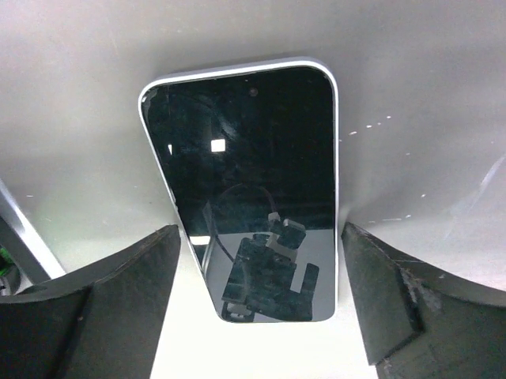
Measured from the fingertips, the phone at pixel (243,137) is 5.1 cm away.
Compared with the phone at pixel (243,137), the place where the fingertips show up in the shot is lower.
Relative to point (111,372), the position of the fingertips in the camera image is higher.
